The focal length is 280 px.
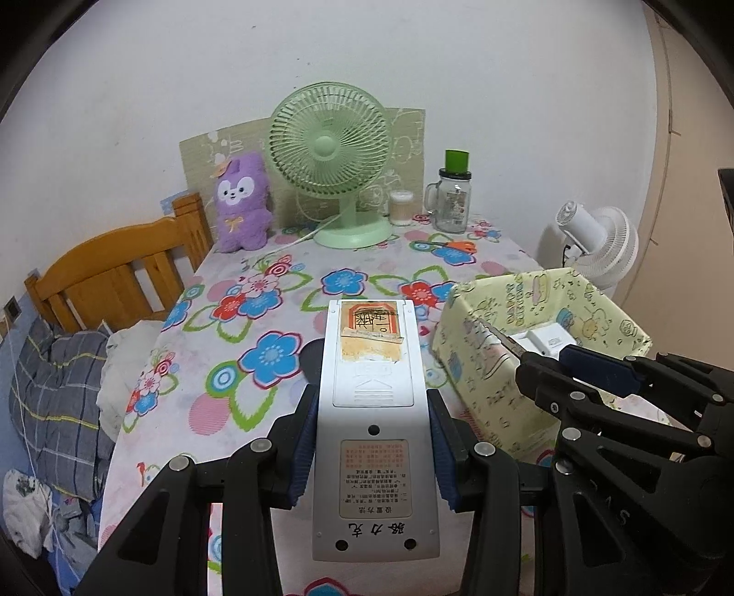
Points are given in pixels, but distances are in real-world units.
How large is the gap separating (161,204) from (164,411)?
579 millimetres

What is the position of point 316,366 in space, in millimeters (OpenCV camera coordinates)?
(-58, 50, 297)

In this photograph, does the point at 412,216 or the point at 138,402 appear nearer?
the point at 138,402

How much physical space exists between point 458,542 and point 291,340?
0.294 meters

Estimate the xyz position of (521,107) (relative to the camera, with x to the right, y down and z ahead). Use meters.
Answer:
(0.409, -0.577, 0.518)

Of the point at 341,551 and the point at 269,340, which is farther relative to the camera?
the point at 269,340

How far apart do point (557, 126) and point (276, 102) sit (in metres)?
0.776

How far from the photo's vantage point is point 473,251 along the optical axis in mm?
527

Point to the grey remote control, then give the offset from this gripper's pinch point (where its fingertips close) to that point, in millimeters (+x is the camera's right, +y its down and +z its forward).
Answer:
[374,404], offset (2, -3, -26)

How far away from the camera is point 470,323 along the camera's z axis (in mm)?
228

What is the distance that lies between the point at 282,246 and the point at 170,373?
0.356 metres

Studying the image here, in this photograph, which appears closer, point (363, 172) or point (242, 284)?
point (363, 172)

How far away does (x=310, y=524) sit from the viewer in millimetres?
184

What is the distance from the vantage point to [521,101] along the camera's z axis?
0.506 m

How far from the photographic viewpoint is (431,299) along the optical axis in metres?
0.409

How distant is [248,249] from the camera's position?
0.571 metres

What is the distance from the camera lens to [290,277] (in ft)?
1.543

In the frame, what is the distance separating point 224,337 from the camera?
1.183 ft
